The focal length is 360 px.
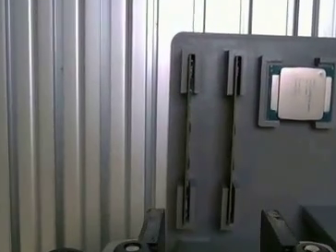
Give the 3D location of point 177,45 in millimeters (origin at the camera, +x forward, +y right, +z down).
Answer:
(300, 8, -67)

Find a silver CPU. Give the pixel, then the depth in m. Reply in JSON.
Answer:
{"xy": [299, 94], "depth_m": 0.287}

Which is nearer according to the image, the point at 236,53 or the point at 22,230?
the point at 236,53

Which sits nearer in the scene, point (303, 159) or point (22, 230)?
point (303, 159)

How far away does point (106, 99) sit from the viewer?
31.6 centimetres

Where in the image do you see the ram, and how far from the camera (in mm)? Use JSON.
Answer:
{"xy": [232, 139], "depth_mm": 303}

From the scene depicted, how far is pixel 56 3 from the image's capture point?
1.011ft

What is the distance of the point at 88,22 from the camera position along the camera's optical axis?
1.007ft

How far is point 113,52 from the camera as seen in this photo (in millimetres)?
309

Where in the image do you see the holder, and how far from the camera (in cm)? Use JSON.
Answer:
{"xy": [294, 175], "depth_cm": 30.9}

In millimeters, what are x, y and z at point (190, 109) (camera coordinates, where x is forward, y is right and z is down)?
(305, 19, -14)

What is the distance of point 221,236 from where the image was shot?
0.32 meters

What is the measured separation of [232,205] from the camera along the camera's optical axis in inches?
11.75

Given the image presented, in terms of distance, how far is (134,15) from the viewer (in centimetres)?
30.4

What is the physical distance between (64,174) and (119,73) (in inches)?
3.97

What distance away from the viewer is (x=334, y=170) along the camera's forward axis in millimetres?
308

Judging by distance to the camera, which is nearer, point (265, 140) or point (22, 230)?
point (265, 140)

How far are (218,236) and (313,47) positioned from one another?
180mm

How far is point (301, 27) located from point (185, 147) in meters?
0.14

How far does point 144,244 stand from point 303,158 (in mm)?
234
